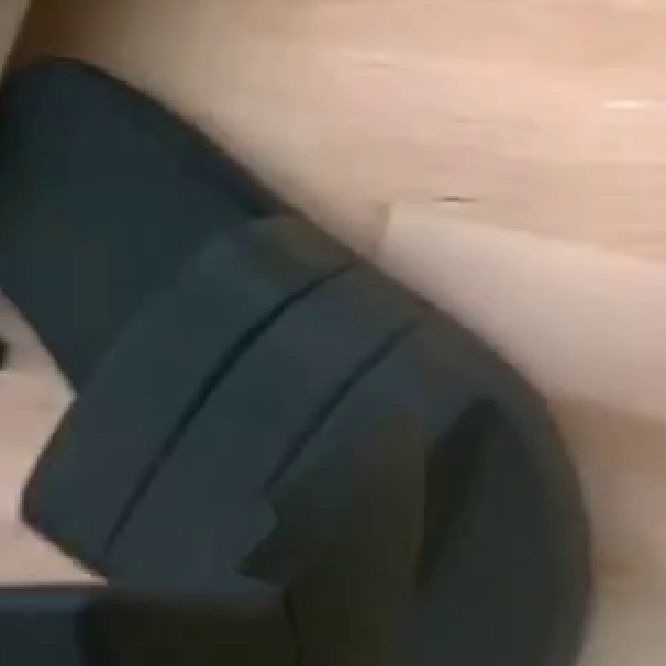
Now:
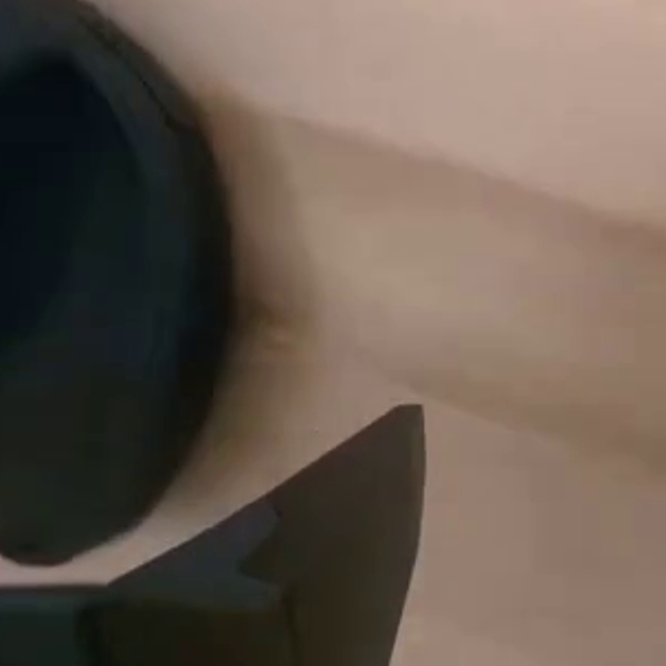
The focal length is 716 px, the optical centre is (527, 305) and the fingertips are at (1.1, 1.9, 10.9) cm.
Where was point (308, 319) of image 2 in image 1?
[628, 571]
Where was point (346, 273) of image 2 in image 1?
[660, 533]
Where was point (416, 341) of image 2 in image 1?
out of view
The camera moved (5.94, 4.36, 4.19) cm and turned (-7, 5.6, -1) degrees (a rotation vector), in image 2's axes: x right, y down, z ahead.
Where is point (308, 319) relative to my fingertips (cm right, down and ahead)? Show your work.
In image 1: (628, 571)
Lens distortion: small
With the camera's turn undone = (628, 571) rotated by (7, -5.6, 1) degrees = (551, 475)
Disparity in x = 551 − 308 = 243 px
Pixels from centre = 551 − 527 = 24 px
Depth = (focal length × move right − pixels from centre × move ahead) ÷ disparity = (716 × 5.94 − 24 × 4.19) ÷ 243 = (4253.04 − 100.56) ÷ 243 = 4152.48 ÷ 243 = 17.1 cm
Right of the camera = (x − centre x) × depth ÷ focal length = (308 − 527) × 17.1 ÷ 716 = -5.2 cm
Down from the camera = (y − centre y) × depth ÷ focal length = (319 − 305) × 17.1 ÷ 716 = 0.3 cm
From the fingertips = (right, down, depth) − fingertips = (-5.2, 0.3, 17.1) − (1.1, 1.9, 10.9) = (-6.3, -1.6, 6.2) cm
If I closed now, would that point be between the fingertips? no
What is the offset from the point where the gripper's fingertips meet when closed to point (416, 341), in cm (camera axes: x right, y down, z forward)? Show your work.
In image 1: out of view, so can't triangulate
Depth ≈ 15.8 cm
Right of the camera = (x − centre x) × depth ÷ focal length = (416 − 527) × 15.8 ÷ 716 = -2.4 cm
Down from the camera = (y − centre y) × depth ÷ focal length = (341 − 305) × 15.8 ÷ 716 = 0.8 cm
From the fingertips = (right, down, depth) − fingertips = (-2.4, 0.8, 15.8) − (1.1, 1.9, 10.9) = (-3.5, -1.1, 4.9) cm
If I closed now, would that point be between the fingertips? no
